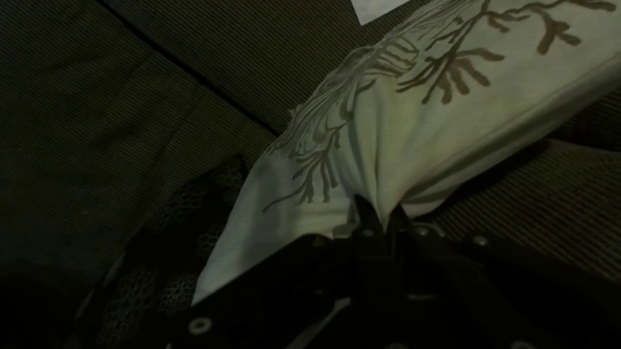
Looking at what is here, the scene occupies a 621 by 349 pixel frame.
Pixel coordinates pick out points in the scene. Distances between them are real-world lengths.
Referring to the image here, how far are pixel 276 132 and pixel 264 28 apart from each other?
15.4 cm

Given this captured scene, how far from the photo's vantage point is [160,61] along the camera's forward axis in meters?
0.549

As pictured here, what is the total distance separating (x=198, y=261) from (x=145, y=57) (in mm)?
333

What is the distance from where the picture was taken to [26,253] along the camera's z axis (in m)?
0.578

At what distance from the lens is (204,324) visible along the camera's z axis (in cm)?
8.5

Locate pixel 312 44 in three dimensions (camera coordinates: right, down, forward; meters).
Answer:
(0.000, -0.198, 0.532)

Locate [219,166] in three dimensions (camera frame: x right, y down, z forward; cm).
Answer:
(-15.2, -1.7, 57.6)

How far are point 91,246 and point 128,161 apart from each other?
0.159 m

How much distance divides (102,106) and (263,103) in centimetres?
24.9

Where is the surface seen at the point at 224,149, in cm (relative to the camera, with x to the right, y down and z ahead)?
(-14.4, -4.5, 57.9)

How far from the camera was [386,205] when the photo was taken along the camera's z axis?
0.496ft

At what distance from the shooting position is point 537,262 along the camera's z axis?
0.108m

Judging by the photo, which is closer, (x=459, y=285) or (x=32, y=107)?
(x=459, y=285)

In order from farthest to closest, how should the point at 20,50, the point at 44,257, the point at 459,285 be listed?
the point at 44,257 → the point at 20,50 → the point at 459,285

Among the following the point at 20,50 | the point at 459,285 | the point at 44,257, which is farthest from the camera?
the point at 44,257

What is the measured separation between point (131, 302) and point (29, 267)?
29.7 cm

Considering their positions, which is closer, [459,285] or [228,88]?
[459,285]

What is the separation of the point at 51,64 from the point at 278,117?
13.51 inches

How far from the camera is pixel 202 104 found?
1.854 ft

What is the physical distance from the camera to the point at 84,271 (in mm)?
600

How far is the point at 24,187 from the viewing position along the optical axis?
0.558 metres

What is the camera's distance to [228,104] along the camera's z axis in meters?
0.564
